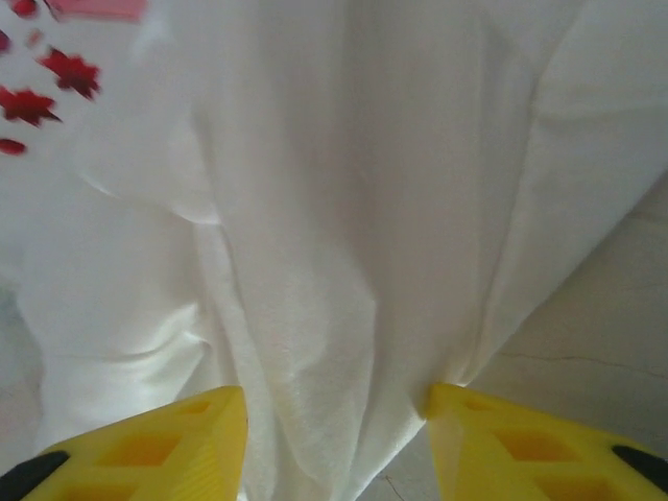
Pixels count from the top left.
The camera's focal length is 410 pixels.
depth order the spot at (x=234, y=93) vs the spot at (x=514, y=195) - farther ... spot at (x=234, y=93)
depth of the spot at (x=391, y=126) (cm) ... 8.6
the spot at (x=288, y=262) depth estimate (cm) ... 10.4
